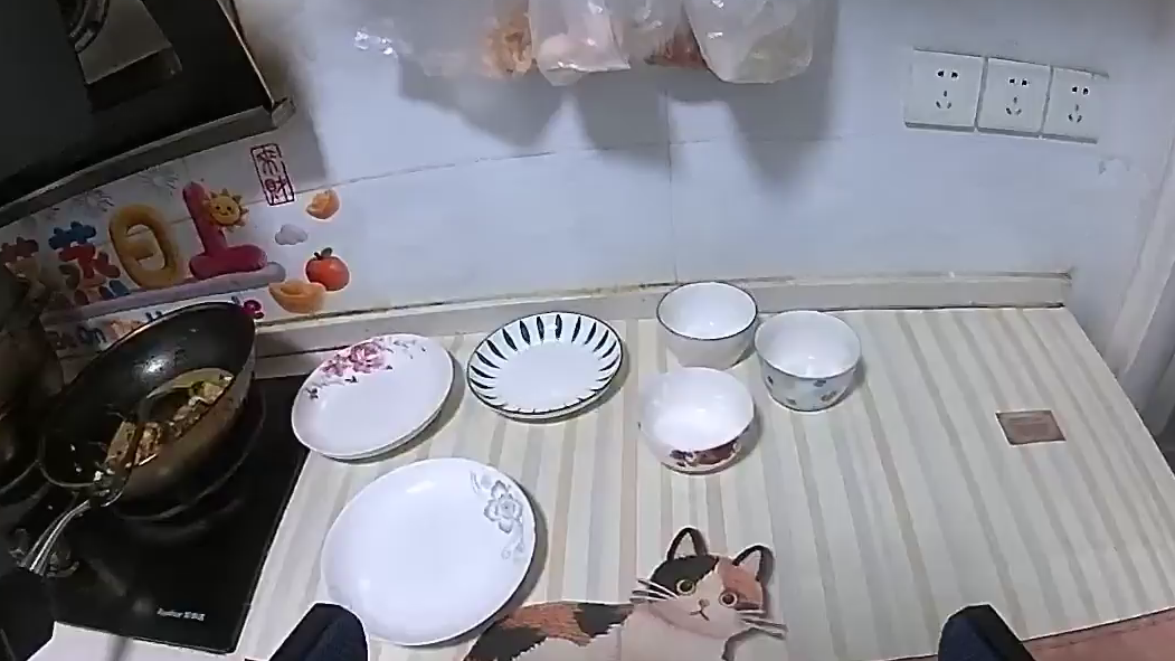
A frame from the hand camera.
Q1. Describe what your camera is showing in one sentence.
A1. It shows a kitchen counter with a striped covering, where dishes are set out beside a stove with a pan of food on it.

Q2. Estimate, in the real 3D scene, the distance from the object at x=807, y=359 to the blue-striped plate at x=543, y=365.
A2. Roughly 12.1 inches.

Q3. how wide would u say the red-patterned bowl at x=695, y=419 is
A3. Probably around 4.6 inches.

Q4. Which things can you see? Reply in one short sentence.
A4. I can see plates, bowls, a pan of food on a stove, wall sockets, hanging plastic bags and a cat picture on a striped mat.

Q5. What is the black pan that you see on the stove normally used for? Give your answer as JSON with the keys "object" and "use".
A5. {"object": "black pan", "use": "cooking food"}

